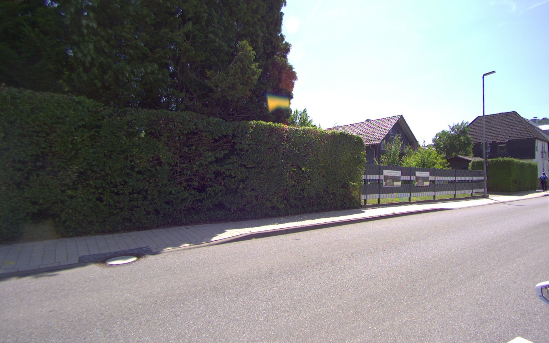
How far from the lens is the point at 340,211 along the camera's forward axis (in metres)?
9.58

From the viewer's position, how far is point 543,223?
28.0 feet

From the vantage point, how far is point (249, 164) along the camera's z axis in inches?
318

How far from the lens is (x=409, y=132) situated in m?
38.8

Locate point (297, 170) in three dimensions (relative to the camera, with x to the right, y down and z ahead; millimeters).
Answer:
(704, -88, 9347)

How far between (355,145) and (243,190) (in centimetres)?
519

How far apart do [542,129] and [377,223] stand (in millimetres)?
59414

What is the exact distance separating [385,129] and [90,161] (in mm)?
34227

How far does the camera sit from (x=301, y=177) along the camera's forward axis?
935cm

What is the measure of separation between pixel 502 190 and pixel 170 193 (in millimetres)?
26385

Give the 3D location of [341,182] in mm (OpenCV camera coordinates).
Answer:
(2482, 337, 10763)

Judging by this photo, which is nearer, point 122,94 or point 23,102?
point 23,102

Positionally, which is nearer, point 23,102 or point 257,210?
point 23,102

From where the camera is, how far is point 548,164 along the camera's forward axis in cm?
4393

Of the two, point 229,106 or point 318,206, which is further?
point 318,206

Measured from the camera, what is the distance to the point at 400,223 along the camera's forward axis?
825 cm

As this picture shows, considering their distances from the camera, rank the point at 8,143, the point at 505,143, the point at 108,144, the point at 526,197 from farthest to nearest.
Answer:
the point at 505,143, the point at 526,197, the point at 108,144, the point at 8,143

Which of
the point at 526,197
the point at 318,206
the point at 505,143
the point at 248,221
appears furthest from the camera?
the point at 505,143

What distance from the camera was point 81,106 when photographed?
5.80m

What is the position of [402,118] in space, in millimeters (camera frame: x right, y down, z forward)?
(16809, -7025, 37492)

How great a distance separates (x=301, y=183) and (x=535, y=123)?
61.0 meters

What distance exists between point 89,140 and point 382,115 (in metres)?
38.2

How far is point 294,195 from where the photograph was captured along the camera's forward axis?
31.5ft
